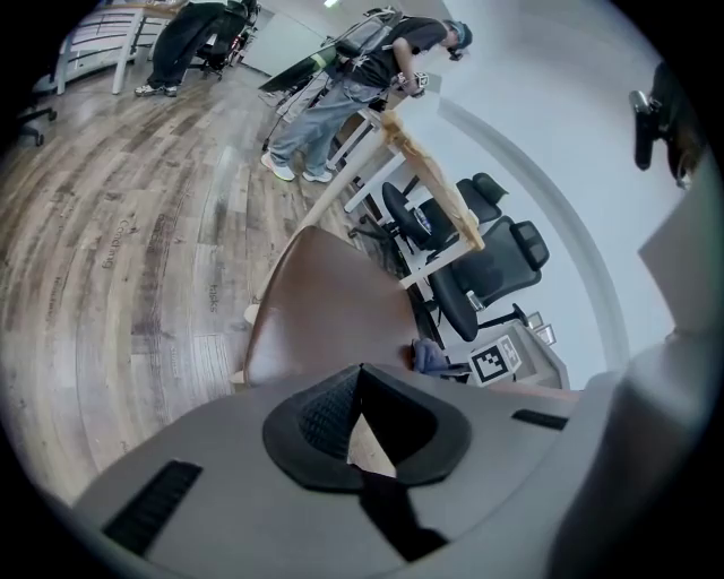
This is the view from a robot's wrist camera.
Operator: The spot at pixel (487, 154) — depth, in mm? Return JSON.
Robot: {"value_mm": 1089}
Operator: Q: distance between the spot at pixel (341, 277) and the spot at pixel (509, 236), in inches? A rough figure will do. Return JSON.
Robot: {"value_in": 50}
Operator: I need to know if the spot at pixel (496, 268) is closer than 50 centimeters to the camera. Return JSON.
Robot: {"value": false}
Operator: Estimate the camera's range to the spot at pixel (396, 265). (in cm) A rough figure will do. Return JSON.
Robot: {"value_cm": 161}
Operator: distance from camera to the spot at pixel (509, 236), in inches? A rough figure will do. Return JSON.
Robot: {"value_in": 37}
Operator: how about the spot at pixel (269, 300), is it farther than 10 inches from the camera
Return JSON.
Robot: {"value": false}
